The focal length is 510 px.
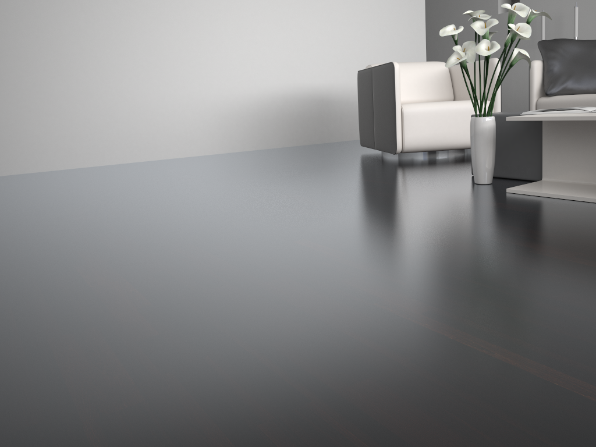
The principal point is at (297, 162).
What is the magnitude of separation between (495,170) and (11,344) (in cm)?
222

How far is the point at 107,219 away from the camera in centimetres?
201

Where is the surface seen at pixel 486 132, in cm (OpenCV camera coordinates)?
(85, -13, 232)

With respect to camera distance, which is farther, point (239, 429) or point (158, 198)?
point (158, 198)

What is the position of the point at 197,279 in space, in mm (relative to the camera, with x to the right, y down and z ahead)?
(-244, 283, 1240)

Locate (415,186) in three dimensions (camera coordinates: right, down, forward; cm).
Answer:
(55, 12, 241)

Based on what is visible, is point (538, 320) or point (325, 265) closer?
point (538, 320)

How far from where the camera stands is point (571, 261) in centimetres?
124

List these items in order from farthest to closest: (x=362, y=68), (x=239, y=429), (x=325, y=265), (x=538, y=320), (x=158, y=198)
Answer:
(x=362, y=68), (x=158, y=198), (x=325, y=265), (x=538, y=320), (x=239, y=429)

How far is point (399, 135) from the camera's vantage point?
337 centimetres

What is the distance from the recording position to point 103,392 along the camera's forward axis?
75cm

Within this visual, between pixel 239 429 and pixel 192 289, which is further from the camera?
pixel 192 289

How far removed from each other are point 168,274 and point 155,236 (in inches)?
16.9

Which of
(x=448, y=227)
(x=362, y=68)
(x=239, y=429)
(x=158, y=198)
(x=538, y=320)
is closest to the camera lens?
(x=239, y=429)

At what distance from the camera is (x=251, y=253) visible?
4.71 ft

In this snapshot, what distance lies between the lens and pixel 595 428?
618mm

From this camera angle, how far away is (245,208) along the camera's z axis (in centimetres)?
208

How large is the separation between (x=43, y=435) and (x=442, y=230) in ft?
3.96

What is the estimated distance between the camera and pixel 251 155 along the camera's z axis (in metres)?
4.44

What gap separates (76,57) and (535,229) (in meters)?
3.60

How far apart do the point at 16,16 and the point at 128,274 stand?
323 centimetres

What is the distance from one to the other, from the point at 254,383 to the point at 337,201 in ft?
4.61

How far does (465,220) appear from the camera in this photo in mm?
1698
